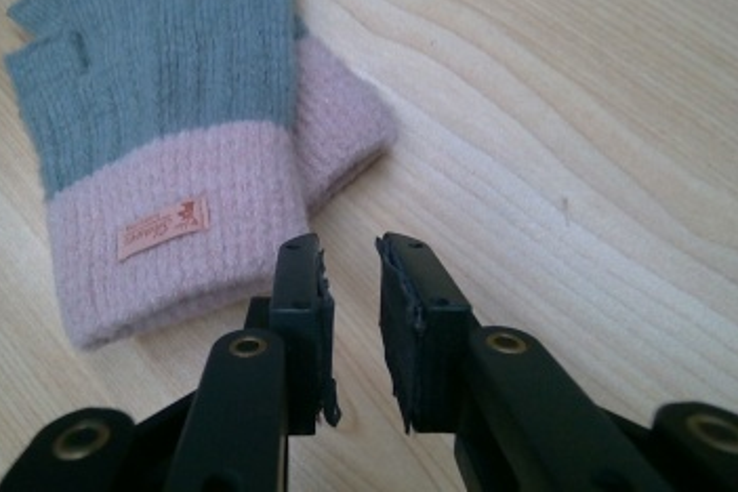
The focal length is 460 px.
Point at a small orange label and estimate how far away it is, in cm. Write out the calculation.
Pixel: (162, 228)
Edges: (118, 244), (206, 209)
Size in the image = sqrt((206 - 118)^2 + (244 - 209)^2) = 95 px
True size: about 3.0 cm
Depth = focal length * true size / size in the image = 460 * 3.0 / 95 = 14.5 cm
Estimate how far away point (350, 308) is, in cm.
15.2
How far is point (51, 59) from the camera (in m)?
0.173
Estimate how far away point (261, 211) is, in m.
0.144
